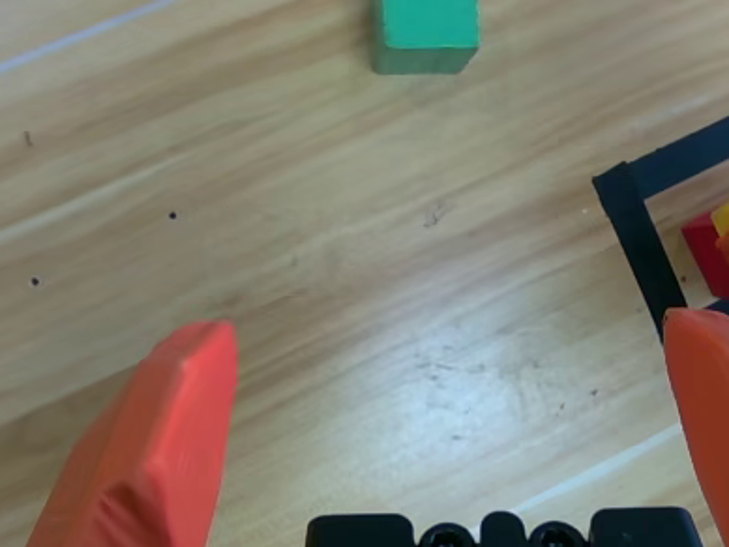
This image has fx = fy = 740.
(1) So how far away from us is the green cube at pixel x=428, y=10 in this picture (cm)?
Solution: 30.9 centimeters
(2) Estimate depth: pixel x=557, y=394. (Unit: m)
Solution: 0.354 meters
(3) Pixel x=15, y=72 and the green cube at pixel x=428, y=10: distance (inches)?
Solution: 7.2 inches
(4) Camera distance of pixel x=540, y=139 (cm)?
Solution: 35.5 centimeters
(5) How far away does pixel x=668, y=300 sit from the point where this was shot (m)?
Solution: 0.359 meters
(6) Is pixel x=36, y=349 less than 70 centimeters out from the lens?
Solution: Yes
